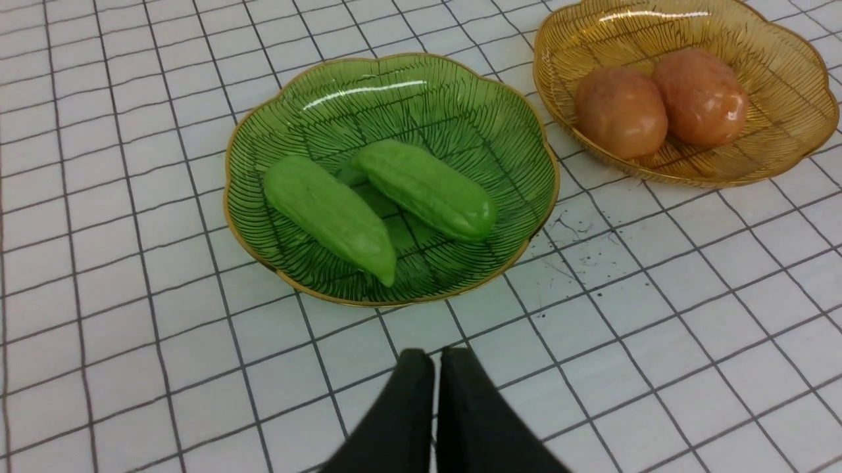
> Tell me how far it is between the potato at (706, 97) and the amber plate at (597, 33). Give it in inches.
5.9 inches
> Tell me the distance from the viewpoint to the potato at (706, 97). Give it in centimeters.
45.7 centimeters
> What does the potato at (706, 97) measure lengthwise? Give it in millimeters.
83 millimeters
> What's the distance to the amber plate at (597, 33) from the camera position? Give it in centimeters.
56.6 centimeters
